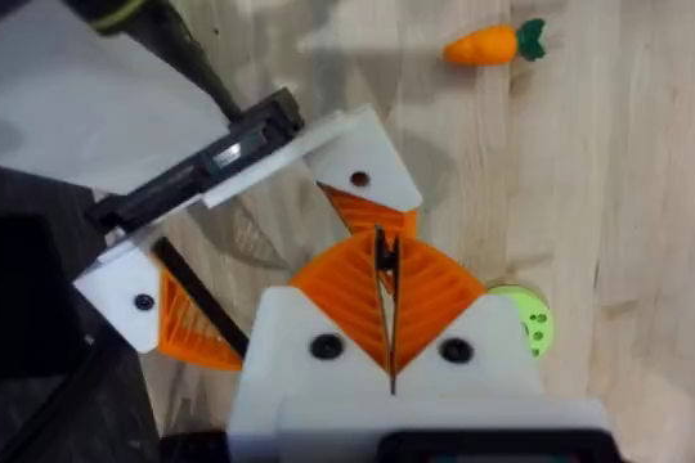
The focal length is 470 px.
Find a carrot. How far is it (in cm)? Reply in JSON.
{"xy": [493, 44], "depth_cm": 35.7}
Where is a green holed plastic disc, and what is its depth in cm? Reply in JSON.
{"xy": [536, 314], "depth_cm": 44.2}
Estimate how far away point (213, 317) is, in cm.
25.9
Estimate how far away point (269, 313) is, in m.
0.149
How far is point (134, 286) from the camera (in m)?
0.237
